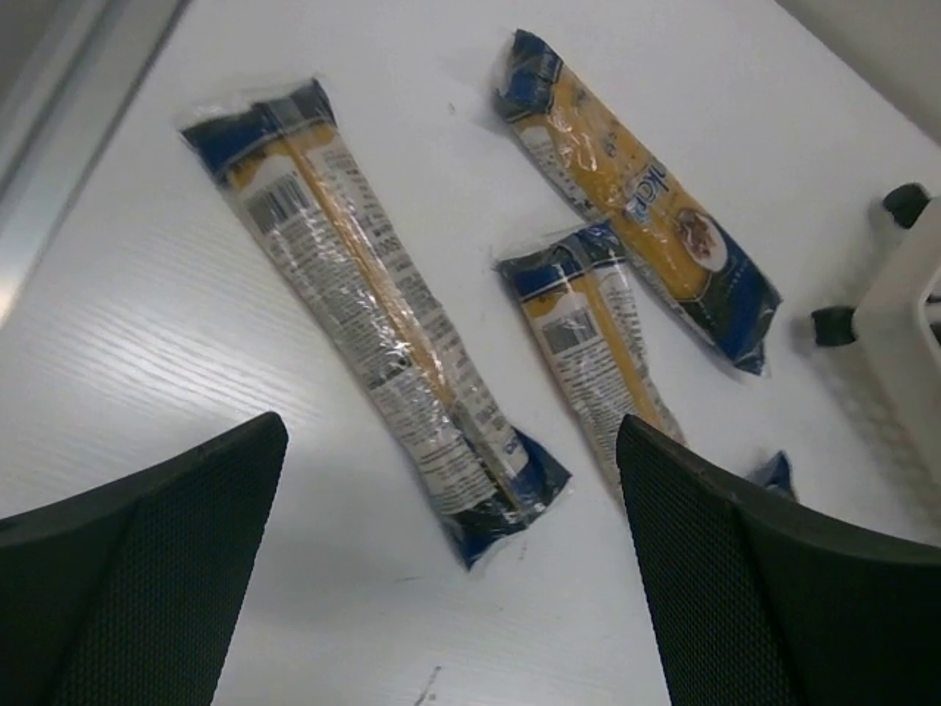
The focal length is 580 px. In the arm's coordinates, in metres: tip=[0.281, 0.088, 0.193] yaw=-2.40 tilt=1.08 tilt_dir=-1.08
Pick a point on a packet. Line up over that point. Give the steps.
Packet: at (275, 155)
Spot straight below the gripper: (316, 432)
Offset right in the picture ≈ -0.034 m
Offset up in the picture ≈ 0.137 m
Picture right, in the arm's axes = (cos(yaw), sin(yaw)) = (cos(-2.40), sin(-2.40)) = (-0.737, -0.675)
Picture up, in the arm's axes = (-sin(yaw), cos(yaw)) = (0.675, -0.737)
Move = offset right · picture right + offset up · picture up = -0.034 · (-0.737, -0.675) + 0.137 · (0.675, -0.737) = (0.118, -0.078) m
Goal = tip + move = (0.281, 0.088) + (0.118, -0.078) = (0.399, 0.010) m
Length of the move = √(0.118² + (-0.078)²) = 0.141 m
Already lined up (within 0.02 m)? 0.141 ≥ 0.02, so no
